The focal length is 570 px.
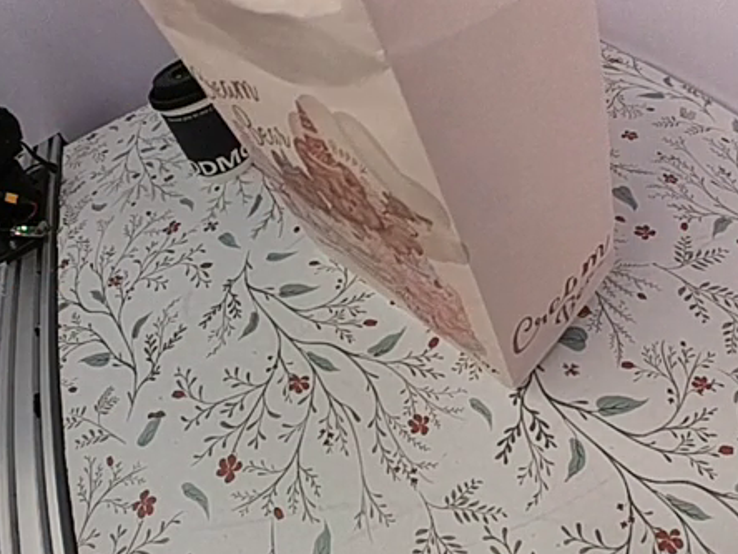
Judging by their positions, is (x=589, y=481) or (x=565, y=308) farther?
(x=565, y=308)

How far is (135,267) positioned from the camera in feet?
1.638

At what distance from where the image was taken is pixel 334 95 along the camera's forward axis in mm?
198

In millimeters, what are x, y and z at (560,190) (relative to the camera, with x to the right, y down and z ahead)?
(91, -42, 258)

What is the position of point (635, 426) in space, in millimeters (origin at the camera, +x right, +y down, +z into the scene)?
(158, 86, 301)

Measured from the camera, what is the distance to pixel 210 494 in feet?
1.062

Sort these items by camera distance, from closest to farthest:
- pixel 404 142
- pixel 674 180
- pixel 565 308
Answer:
pixel 404 142 → pixel 565 308 → pixel 674 180

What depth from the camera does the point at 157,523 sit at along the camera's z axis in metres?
0.314

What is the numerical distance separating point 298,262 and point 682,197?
0.329 metres

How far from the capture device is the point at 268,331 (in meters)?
0.410

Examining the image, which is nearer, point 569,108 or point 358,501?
point 569,108

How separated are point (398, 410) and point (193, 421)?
14.0 cm

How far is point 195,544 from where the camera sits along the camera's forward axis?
11.85 inches

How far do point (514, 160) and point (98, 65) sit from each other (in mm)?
766

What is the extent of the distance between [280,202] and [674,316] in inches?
13.83

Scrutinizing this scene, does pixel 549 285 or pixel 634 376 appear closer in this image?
pixel 549 285

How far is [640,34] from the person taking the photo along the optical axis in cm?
61.1

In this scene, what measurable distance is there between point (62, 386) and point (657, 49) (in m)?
0.730

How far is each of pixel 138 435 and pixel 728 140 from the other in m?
0.584

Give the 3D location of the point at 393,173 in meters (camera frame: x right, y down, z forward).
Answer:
(0.009, -0.040, 0.218)

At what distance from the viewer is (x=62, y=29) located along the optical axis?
70.1 cm

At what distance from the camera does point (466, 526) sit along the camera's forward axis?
0.928 feet

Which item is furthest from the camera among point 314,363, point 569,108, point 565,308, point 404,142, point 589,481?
point 314,363
